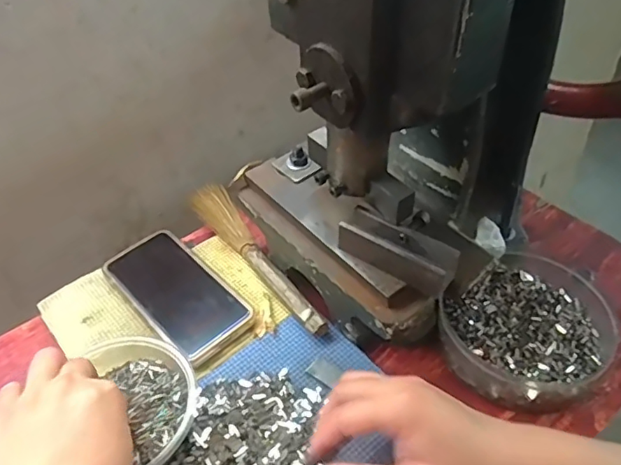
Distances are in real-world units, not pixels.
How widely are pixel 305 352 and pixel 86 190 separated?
0.365m

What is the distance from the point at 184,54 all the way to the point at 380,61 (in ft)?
1.149

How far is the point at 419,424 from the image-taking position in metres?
0.311

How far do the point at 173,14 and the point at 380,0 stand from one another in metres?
0.349

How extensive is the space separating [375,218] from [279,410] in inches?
6.55

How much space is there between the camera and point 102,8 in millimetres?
535

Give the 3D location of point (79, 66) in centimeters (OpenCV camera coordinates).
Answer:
(-24.0, -17.2, 55.3)

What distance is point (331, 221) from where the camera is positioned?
0.457 meters

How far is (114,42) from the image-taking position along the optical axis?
55.9 cm

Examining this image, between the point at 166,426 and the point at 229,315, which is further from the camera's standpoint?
the point at 229,315

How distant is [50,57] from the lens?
531 mm

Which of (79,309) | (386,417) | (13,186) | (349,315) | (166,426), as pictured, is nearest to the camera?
(386,417)

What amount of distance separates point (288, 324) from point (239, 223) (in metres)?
0.136

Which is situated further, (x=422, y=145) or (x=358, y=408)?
(x=422, y=145)

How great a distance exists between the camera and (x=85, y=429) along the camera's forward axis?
301 millimetres

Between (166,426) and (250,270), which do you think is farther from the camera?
(250,270)

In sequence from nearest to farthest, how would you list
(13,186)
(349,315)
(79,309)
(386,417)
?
(386,417), (349,315), (79,309), (13,186)

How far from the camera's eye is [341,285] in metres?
0.429

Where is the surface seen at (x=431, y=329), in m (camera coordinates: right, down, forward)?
(0.106, 0.085, 0.465)

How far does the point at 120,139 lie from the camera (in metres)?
0.621

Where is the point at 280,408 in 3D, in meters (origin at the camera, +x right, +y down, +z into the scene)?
(-0.023, 0.136, 0.410)

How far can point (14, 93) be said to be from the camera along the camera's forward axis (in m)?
0.533

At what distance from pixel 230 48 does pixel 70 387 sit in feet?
1.422
